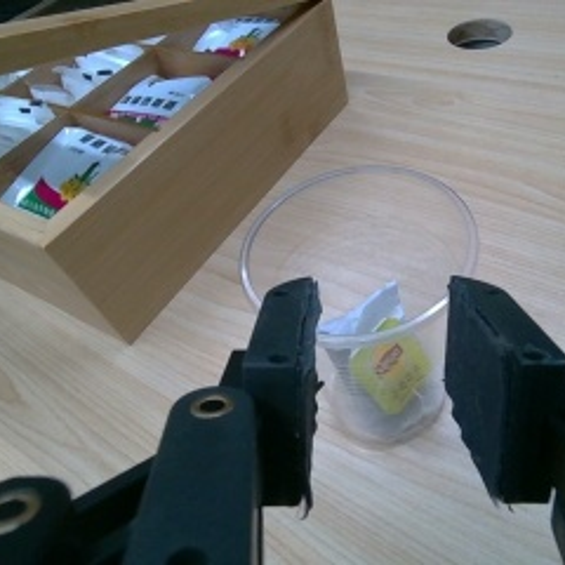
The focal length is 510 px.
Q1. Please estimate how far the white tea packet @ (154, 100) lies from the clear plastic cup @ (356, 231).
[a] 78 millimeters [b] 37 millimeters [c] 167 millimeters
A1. [c] 167 millimeters

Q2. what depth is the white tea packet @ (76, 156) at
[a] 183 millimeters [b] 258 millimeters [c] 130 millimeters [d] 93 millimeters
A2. [b] 258 millimeters

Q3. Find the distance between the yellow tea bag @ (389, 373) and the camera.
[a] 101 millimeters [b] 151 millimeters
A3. [b] 151 millimeters

